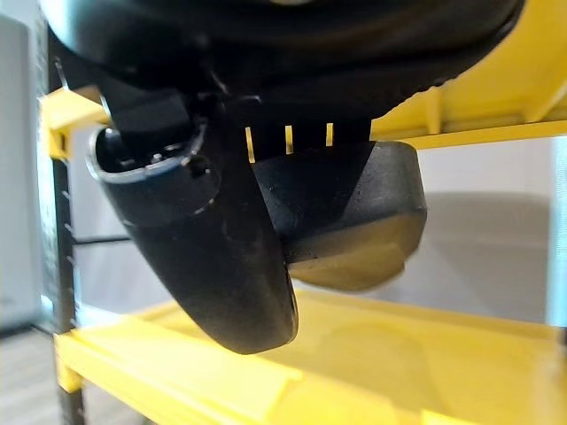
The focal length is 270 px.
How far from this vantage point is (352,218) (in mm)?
91

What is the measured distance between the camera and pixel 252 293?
0.086 m

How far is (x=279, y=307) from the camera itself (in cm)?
9.6

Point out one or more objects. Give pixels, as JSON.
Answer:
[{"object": "board", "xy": [354, 376]}]

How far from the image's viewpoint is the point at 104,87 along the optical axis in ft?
0.179

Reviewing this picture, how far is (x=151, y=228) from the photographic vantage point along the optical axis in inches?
2.48

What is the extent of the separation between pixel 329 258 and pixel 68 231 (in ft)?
2.108

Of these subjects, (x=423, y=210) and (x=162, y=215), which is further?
(x=423, y=210)

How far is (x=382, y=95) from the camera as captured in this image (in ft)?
0.212

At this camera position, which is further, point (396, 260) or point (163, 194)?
point (396, 260)

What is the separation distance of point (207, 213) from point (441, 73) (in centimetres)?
6.2

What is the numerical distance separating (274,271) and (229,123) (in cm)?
4.7

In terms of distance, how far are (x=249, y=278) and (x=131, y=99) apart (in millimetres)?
54

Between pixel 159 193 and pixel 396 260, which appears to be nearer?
pixel 159 193

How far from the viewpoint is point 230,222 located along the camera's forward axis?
0.221 feet

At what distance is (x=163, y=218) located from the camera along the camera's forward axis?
0.061 metres

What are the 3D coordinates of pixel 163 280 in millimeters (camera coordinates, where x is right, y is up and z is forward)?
(-34, -17, 77)

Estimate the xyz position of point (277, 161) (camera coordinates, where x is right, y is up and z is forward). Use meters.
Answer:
(-0.002, 0.023, 0.102)
